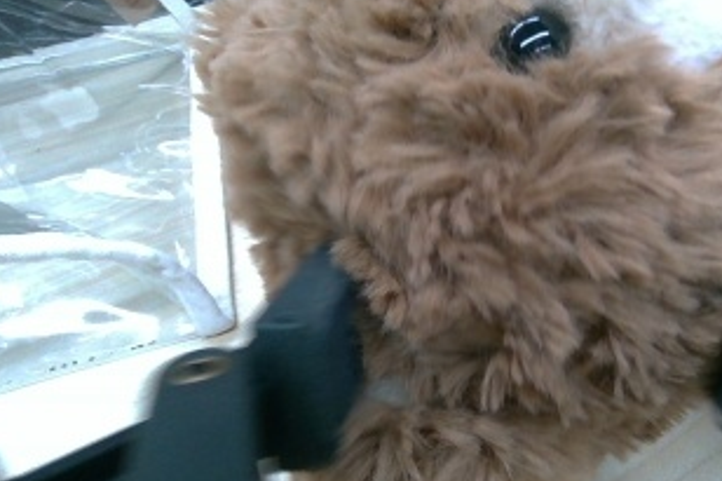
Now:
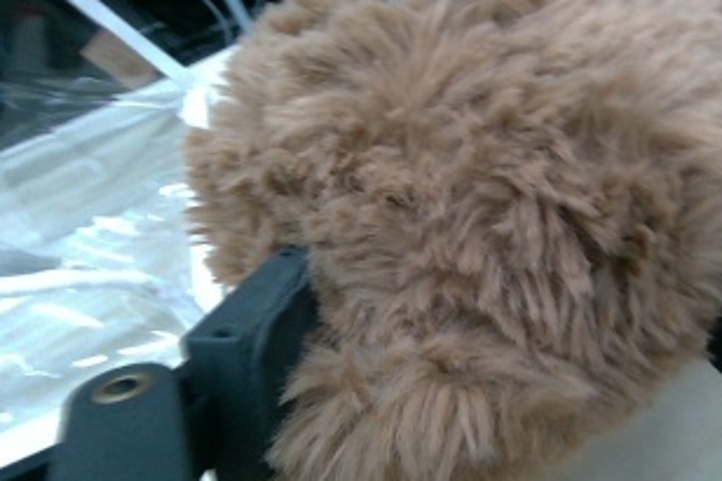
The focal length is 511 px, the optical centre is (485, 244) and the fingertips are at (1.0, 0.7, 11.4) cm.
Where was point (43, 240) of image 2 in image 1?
[15, 181]
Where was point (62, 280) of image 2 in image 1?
[58, 245]
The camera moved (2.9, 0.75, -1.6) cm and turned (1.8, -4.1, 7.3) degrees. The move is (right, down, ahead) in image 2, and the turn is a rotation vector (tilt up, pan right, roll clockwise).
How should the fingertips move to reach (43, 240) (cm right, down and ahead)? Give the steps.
Match in image 1: (15, 181)
Lens distortion: small
Corrected for the turn = (15, 181) rotated by (-1.8, 4.1, -7.3) degrees = (76, 255)
Disparity in x = 76 - 43 = 33 px
Pixels from centre = 76 - 485 = -409 px
Depth = (focal length * move right - pixels from centre * move ahead) / disparity = (511 * 2.9 - (-409) * (-1.6)) / 33 = (1481.9 - 654.4) / 33 = 827.5 / 33 = 25.1 cm
Right of the camera: about -22.0 cm
Down from the camera: about -0.2 cm
Offset = (right, down, depth) - fingertips = (-22.0, -0.2, 25.1) - (1.0, 0.7, 11.4) = (-23.0, -0.9, 13.7) cm
Between the fingers? no
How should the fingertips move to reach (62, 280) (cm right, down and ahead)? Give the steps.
Match in image 1: (58, 245)
Lens distortion: small
Corrected for the turn = (58, 245) rotated by (-1.8, 4.1, -7.3) degrees = (120, 310)
Disparity in x = 120 - 62 = 58 px
Pixels from centre = 120 - 485 = -365 px
Depth = (focal length * move right - pixels from centre * move ahead) / disparity = (511 * 2.9 - (-365) * (-1.6)) / 58 = (1481.9 - 584) / 58 = 897.9 / 58 = 15.5 cm
Right of the camera: about -13.0 cm
Down from the camera: about 1.1 cm
Offset = (right, down, depth) - fingertips = (-13.0, 1.1, 15.5) - (1.0, 0.7, 11.4) = (-14.0, 0.4, 4.1) cm
Between the fingers? no
